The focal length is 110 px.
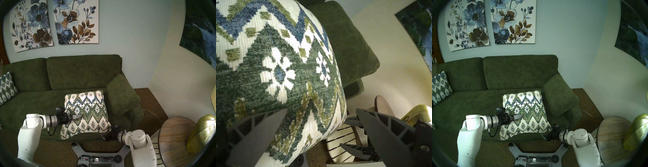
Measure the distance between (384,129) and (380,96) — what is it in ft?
3.18

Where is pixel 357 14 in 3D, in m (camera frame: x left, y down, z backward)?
(-0.495, -0.999, -1.455)

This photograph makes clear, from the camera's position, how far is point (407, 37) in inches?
43.75

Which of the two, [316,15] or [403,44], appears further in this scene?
[403,44]

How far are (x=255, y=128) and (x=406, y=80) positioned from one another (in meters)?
1.47

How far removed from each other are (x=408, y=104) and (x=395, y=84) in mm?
279

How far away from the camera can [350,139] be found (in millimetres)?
1175

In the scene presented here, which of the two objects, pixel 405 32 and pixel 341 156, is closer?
pixel 341 156

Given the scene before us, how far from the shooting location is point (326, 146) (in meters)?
1.03

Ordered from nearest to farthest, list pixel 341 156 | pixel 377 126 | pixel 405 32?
pixel 377 126
pixel 341 156
pixel 405 32

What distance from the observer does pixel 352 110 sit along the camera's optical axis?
1.58 meters

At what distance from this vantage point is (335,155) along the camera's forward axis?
3.020 ft

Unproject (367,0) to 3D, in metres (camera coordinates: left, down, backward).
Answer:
(-0.571, -1.079, -1.255)

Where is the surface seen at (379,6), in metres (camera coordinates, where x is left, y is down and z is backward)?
(-0.732, -1.001, -1.257)

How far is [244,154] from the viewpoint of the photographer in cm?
5.5

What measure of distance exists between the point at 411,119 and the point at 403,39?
0.94 m

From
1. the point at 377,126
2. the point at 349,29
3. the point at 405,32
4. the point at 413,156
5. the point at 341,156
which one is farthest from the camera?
the point at 405,32

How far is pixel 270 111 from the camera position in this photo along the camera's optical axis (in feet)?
0.31

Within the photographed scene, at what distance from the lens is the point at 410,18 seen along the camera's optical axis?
3.467ft

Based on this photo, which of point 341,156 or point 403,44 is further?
point 403,44

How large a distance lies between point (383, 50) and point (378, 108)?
87.2 cm

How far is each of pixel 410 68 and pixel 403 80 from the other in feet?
0.52

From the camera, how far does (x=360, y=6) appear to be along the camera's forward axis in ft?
4.35
